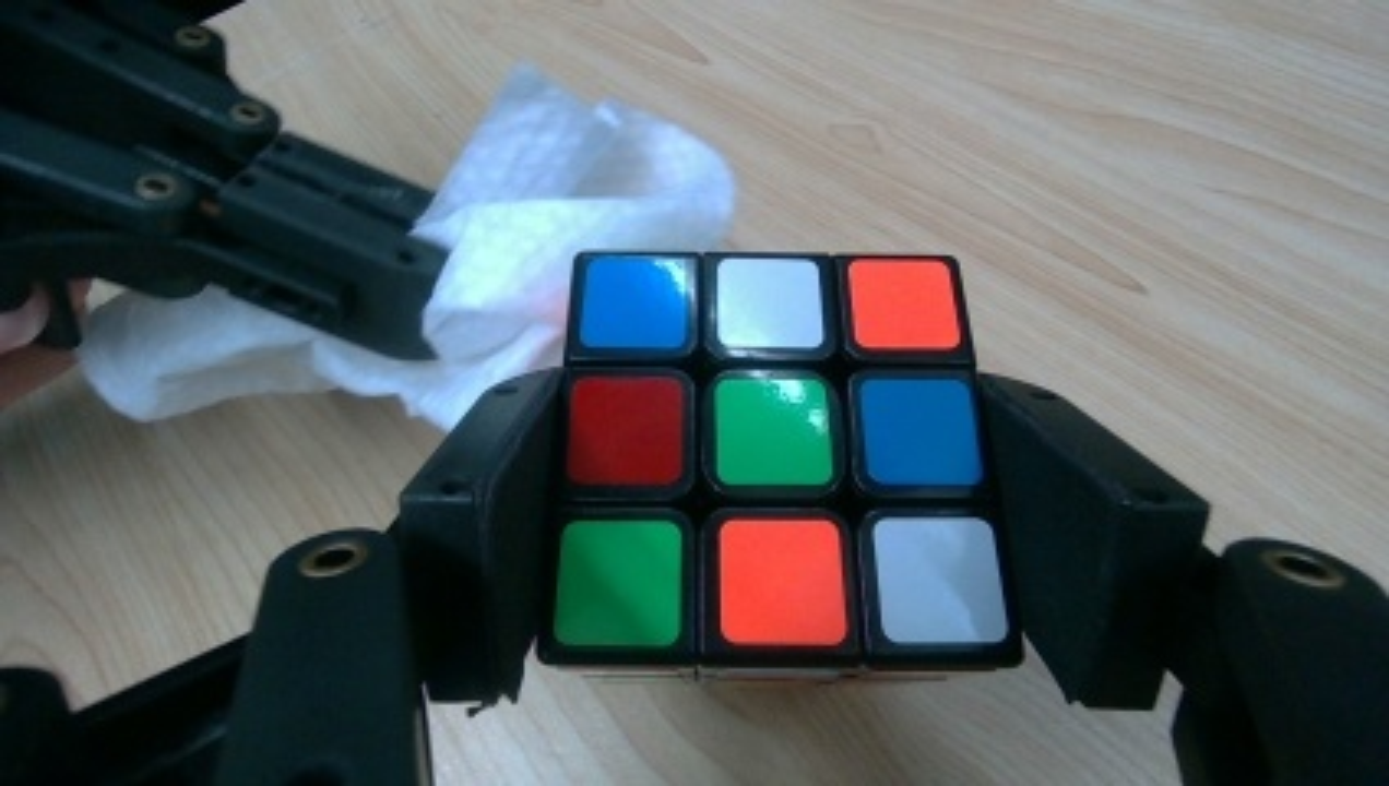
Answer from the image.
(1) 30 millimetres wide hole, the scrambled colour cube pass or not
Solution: no
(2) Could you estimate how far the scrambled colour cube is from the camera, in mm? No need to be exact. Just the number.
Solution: 80
